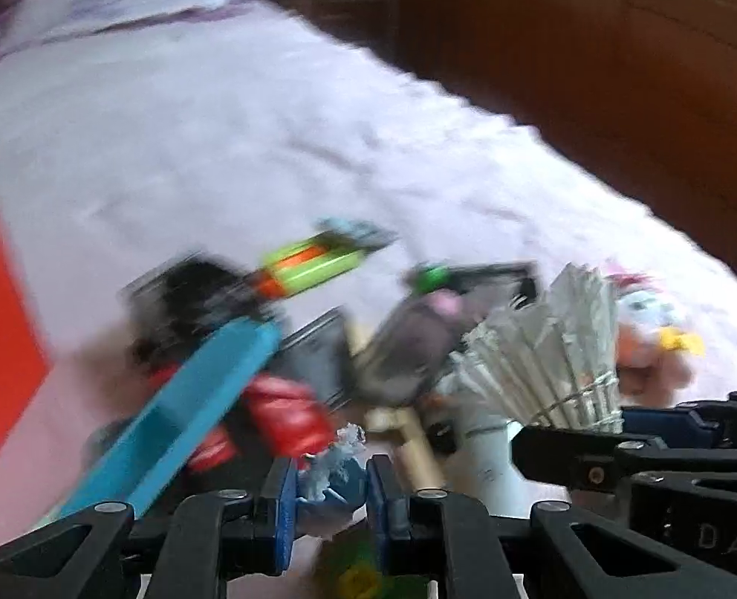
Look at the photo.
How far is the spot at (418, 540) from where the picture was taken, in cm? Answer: 9.5 centimeters
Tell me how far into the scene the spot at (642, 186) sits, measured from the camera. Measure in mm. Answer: 1285 millimeters
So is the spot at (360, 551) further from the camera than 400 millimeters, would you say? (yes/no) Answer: No
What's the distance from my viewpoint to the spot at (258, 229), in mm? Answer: 458 millimeters
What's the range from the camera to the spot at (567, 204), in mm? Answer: 524 millimeters
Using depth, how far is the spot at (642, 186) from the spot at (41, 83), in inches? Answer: 54.3 inches
